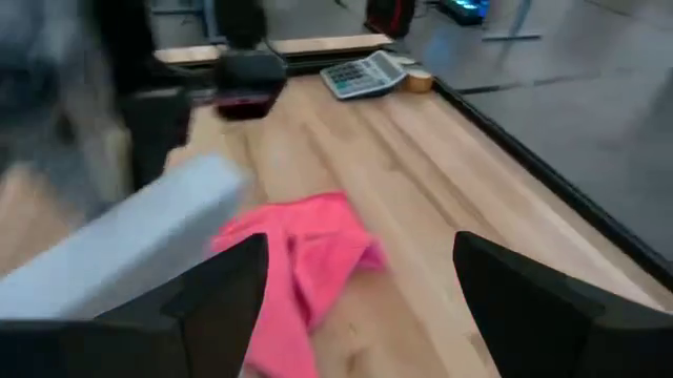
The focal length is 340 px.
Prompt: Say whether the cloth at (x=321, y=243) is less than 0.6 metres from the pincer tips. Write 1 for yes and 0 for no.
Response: 1

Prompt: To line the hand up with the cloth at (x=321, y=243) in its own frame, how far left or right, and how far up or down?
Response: left by 0.029 metres, down by 0.133 metres

